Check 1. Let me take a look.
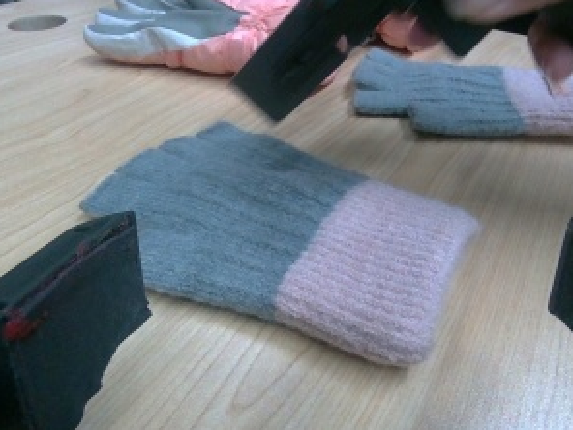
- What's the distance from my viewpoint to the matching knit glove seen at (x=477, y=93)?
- Approx. 268 mm
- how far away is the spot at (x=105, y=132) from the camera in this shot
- Approx. 248 mm
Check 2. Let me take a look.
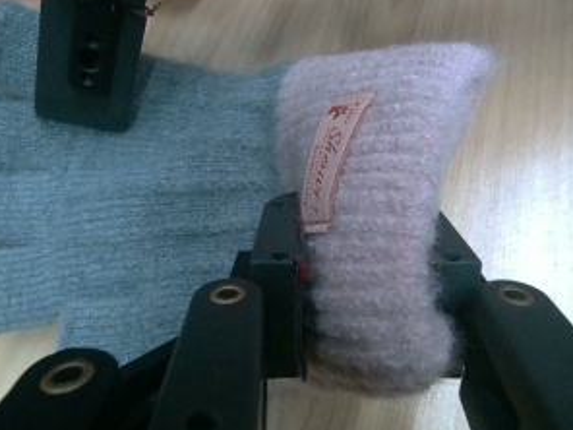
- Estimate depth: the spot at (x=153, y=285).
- Approx. 115 mm
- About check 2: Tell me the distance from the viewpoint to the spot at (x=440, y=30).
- Approx. 176 mm
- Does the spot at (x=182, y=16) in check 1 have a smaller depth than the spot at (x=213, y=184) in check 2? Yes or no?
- No
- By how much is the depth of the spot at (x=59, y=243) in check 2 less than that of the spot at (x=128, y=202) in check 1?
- 60 mm
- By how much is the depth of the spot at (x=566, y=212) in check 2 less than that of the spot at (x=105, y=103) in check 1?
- 141 mm
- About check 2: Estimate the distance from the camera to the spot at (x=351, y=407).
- Approx. 125 mm
